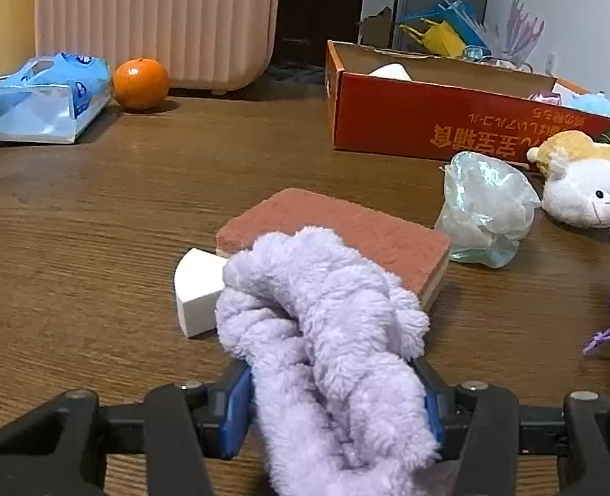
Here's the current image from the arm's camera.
Point <570, 307> sits deeper in the scene than point <330, 284>, by 128 millimeters.
The Euclidean distance from the fluffy lilac cloth at <323, 328> to point <459, 17> measures 2639 millimeters.
The scene depth at the fluffy lilac cloth at <323, 328> is 122 millimeters.
Point <62, 365> is at a depth of 191 millimeters.
The estimated depth of point <304, 433> from the camera is 114 millimeters.
